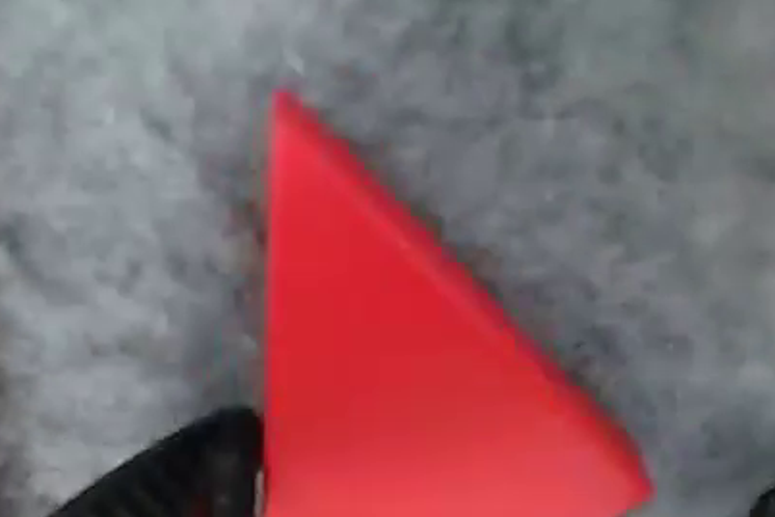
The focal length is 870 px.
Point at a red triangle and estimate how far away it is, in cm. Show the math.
Position in the image: (413, 431)
Opposite edges: (265, 396), (589, 401)
Size in the image = sqrt((589 - 265)^2 + (401 - 396)^2) = 324 px
Real size ≈ 4.1 cm
Depth = focal length * real size / size in the image = 870 * 4.1 / 324 = 11.0 cm
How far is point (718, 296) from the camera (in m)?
0.106
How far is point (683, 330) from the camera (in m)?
0.109
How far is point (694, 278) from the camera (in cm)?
10.5
